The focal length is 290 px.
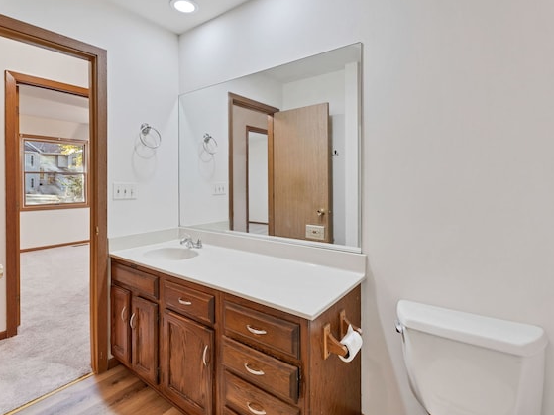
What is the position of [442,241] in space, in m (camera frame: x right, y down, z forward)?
(0.75, 0.15, 1.32)

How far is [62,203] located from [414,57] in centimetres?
661

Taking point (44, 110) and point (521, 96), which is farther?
point (44, 110)

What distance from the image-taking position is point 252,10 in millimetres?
1910

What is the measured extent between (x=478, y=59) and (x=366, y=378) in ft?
5.24

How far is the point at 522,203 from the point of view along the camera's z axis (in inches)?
45.3

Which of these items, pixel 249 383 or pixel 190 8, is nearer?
pixel 249 383

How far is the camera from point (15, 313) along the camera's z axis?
2365 millimetres

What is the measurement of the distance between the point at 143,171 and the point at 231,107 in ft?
2.72

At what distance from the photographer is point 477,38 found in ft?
3.99

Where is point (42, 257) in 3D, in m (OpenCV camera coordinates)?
(-4.03, 0.85, 4.90)

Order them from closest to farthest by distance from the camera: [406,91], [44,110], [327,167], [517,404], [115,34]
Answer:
[517,404] < [406,91] < [327,167] < [115,34] < [44,110]

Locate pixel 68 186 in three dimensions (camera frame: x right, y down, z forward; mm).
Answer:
(-4260, -426, 5844)

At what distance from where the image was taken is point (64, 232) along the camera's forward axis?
5719mm

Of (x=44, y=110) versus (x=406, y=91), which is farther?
(x=44, y=110)

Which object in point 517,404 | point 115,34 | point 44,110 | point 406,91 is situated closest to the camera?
point 517,404

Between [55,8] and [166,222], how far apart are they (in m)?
1.52

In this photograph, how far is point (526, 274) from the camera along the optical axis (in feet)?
3.77

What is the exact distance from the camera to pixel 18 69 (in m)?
2.37

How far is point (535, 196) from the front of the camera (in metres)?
1.13

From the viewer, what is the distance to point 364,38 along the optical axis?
58.5 inches

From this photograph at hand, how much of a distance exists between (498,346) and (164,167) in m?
2.29

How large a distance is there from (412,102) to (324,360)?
122cm
